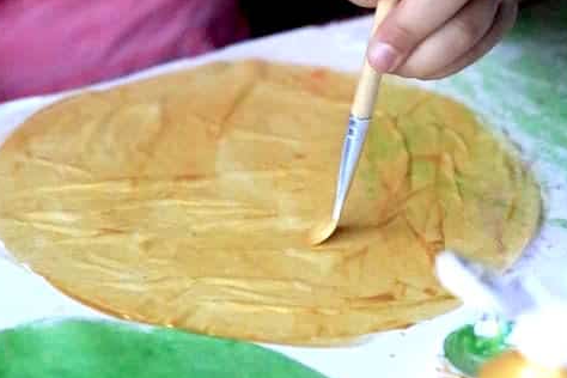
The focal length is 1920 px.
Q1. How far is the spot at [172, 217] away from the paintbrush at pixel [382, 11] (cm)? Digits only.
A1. 9.3

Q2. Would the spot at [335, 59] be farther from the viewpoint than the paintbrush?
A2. yes

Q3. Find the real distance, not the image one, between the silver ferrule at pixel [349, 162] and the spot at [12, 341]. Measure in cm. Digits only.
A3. 12.6

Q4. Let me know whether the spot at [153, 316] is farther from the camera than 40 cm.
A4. yes

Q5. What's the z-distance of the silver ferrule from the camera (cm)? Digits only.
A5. 60.9

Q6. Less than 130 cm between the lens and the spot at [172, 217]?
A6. yes

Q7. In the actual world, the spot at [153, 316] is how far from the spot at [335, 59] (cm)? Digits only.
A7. 18.8

